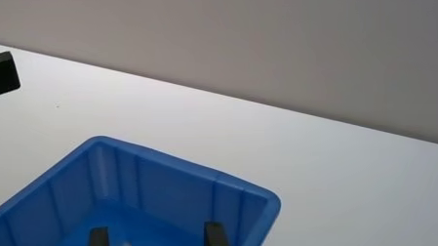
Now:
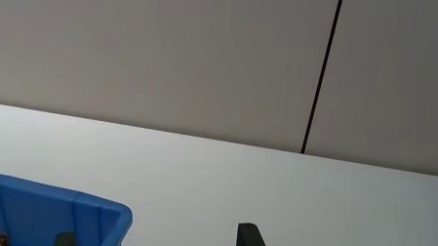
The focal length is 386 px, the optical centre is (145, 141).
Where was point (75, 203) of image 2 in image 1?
[217, 184]
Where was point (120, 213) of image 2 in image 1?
[267, 200]
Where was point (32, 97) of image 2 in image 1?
[157, 67]
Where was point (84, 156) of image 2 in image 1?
[211, 132]
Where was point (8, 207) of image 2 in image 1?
[144, 179]
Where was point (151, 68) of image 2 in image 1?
[291, 41]
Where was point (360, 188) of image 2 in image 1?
out of view
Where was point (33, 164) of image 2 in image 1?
[160, 136]
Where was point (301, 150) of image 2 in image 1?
out of view
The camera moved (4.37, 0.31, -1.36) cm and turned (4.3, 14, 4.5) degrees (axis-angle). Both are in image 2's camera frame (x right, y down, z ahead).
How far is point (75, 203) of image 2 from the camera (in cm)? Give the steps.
In image 1: (217, 184)
Lens distortion: small
Without the rotation = (217, 184) rotated by (-4.3, -14, -4.5) degrees = (126, 211)
Disparity in x = 126 - 75 = 51 px
Pixels from centre = 126 - 145 = -19 px
Depth = (focal length * move right - pixels from centre * move ahead) / disparity = (386 * 4.37 - (-19) * (-1.36)) / 51 = (1686.82 - 25.84) / 51 = 1660.98 / 51 = 32.6 cm
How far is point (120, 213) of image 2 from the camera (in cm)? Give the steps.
In image 1: (267, 200)
Lens distortion: small
Without the rotation = (267, 200) rotated by (-4.3, -14, -4.5) degrees = (175, 221)
Disparity in x = 175 - 120 = 55 px
Pixels from centre = 175 - 145 = 30 px
Depth = (focal length * move right - pixels from centre * move ahead) / disparity = (386 * 4.37 - 30 * (-1.36)) / 55 = (1686.82 - (-40.8)) / 55 = 1727.62 / 55 = 31.4 cm
